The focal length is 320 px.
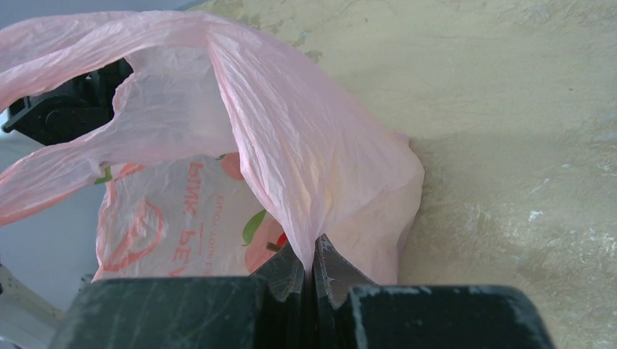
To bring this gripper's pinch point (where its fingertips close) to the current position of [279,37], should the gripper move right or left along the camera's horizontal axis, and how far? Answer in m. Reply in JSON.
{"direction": "left", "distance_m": 0.057}

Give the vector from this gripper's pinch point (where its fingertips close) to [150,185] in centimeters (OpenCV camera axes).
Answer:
(-12.4, -2.1, 9.2)

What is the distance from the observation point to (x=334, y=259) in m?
0.10

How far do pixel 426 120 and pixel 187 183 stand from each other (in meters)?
0.27

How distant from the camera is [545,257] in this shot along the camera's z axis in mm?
280

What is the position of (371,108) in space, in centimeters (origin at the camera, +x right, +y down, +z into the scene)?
(7.4, -9.1, 41.1)

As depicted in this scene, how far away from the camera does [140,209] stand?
0.23 meters

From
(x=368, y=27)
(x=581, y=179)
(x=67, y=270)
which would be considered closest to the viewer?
(x=581, y=179)

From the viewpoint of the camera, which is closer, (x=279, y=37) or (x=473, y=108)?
(x=473, y=108)

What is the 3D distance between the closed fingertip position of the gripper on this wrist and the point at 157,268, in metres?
0.15

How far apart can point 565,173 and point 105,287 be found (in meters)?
0.35

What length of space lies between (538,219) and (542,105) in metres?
0.11

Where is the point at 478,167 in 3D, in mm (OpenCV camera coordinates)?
(169, -12, 325)

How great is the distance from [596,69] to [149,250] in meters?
0.41

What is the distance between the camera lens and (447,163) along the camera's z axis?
343 millimetres

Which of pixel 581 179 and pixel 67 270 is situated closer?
pixel 581 179

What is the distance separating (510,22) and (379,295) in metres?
0.40

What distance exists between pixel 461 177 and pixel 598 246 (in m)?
0.12

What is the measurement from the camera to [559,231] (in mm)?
277

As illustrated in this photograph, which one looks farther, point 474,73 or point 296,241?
point 474,73

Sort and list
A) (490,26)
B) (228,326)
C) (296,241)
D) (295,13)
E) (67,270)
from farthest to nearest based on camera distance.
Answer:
(67,270), (295,13), (490,26), (296,241), (228,326)

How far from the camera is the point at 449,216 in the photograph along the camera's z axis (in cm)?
33.3

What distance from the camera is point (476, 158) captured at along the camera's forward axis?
32.7 centimetres

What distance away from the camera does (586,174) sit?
0.27 m

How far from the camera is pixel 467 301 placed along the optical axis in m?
0.03

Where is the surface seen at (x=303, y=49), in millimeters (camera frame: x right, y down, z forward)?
(-18, -206, 501)

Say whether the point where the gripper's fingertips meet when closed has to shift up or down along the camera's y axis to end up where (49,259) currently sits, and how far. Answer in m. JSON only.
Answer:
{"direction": "down", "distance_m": 0.175}
